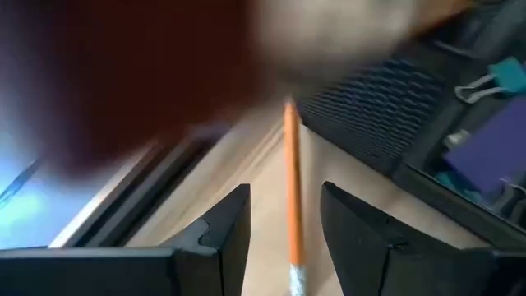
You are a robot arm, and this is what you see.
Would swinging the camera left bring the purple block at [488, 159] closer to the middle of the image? No.
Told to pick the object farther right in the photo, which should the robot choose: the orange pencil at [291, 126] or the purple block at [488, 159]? The purple block.
